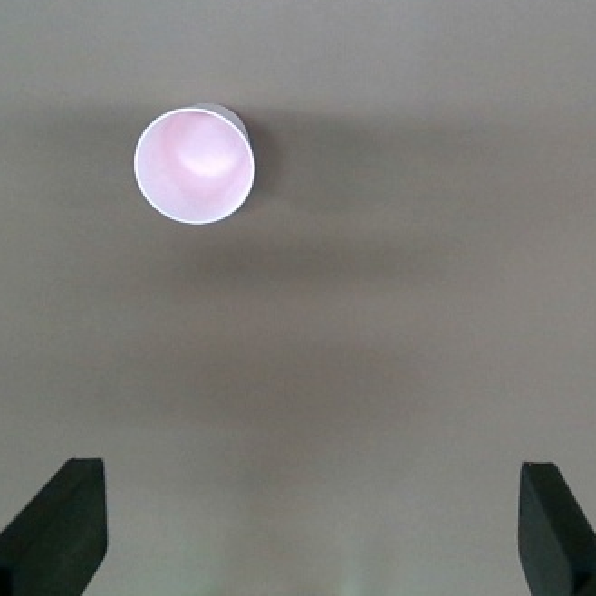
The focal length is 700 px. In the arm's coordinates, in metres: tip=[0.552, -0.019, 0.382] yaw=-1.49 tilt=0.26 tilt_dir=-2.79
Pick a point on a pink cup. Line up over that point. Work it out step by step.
Pink cup: at (192, 158)
Going straight down, the gripper lands at: (307, 124)
Offset right in the image ≈ -0.086 m
Offset up in the image ≈ -0.021 m
Image right, in the arm's axes = (cos(yaw), sin(yaw)) = (cos(-1.49), sin(-1.49)) = (0.081, -0.997)
Image up, in the arm's axes = (-sin(yaw), cos(yaw)) = (0.997, 0.081)
Move = offset right × image right + offset up × image up = -0.086 × (0.081, -0.997) + (-0.021) × (0.997, 0.081) = (-0.028, 0.084) m
New position = tip + move = (0.552, -0.019) + (-0.028, 0.084) = (0.524, 0.065) m
Length of the move = √((-0.028)² + 0.084²) = 0.089 m
Lined up before the move (within 0.02 m)? 0.089 ≥ 0.02, so no
